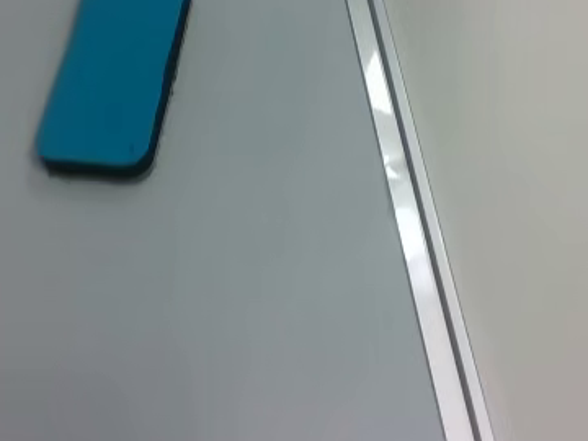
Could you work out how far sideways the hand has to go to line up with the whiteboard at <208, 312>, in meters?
0.014 m to the left
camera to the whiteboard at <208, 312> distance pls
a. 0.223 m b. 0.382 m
b
